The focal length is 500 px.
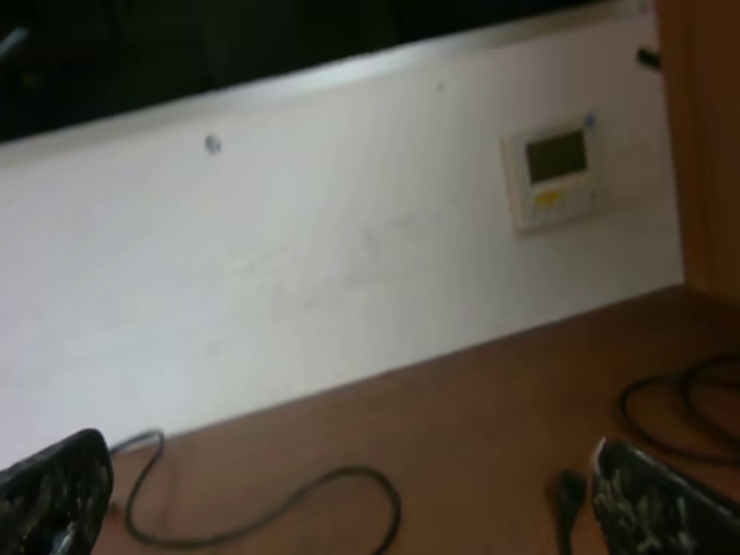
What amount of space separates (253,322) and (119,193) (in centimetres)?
21.7

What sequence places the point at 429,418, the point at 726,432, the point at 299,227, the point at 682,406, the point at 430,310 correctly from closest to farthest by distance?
the point at 726,432 → the point at 682,406 → the point at 429,418 → the point at 299,227 → the point at 430,310

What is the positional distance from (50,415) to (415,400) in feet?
1.462

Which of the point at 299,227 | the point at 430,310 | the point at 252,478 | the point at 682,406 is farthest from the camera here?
the point at 430,310

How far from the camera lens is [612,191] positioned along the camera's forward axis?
2.219 feet

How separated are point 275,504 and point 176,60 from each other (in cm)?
49.3

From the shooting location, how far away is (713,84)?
23.78 inches

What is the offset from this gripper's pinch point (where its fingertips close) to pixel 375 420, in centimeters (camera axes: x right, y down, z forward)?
(0.9, 12.6, 47.0)

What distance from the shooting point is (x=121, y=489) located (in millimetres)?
541

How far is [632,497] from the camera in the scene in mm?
83

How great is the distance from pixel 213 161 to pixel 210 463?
1.125 ft

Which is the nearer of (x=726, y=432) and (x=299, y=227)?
(x=726, y=432)

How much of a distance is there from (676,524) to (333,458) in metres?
0.470

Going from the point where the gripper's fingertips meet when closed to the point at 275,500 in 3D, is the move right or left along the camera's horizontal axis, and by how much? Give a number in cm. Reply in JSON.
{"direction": "left", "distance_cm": 8.7}

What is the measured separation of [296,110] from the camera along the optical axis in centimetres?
57.9

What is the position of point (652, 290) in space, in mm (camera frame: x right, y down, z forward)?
(405, 19, 725)

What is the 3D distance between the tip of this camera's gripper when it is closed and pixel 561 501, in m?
0.353

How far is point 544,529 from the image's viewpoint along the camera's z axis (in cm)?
36.8

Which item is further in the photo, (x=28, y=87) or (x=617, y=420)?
(x=28, y=87)

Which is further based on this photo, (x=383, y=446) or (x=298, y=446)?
(x=298, y=446)

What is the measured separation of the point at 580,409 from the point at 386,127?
37.9 cm

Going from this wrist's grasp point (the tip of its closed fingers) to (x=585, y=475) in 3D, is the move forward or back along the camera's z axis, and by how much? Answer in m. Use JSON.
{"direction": "forward", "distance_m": 0.315}

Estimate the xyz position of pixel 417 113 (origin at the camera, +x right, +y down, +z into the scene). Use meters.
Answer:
(0.057, -0.199, 0.607)

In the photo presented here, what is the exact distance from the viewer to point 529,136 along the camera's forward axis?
2.075 feet

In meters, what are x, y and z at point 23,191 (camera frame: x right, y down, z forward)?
(-0.385, -0.095, 0.541)

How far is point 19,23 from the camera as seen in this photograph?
531mm

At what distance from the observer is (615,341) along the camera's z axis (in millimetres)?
612
